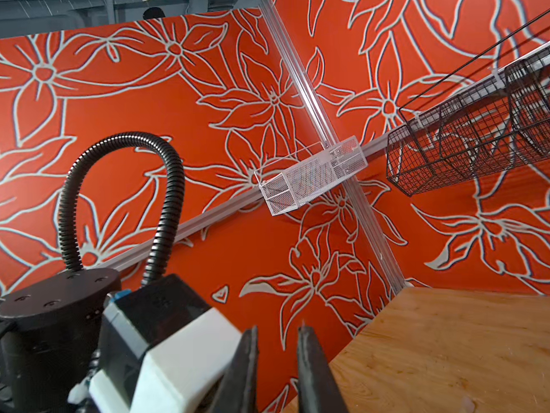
### Let me know whether the spot at pixel <381, 259> is farther from the camera than 0.4 m. (Y/N)
Y

### I'm checking: the spot at pixel <519, 316> further than 0.98 m from the camera? (Y/N)
N

### What depth would a depth sensor at the camera report for the spot at pixel <50, 20> (m)? Number only.
1.98

### Hey, which is nearer the camera, the spot at pixel <468, 121> or the spot at pixel <90, 88>?
spot at pixel <468, 121>

### How far does the spot at pixel <528, 394> lie from the point of view of this shot (m)? Number only.
0.41

### Is the spot at pixel <166, 132> less than 1 m out from the lens? (Y/N)
Y

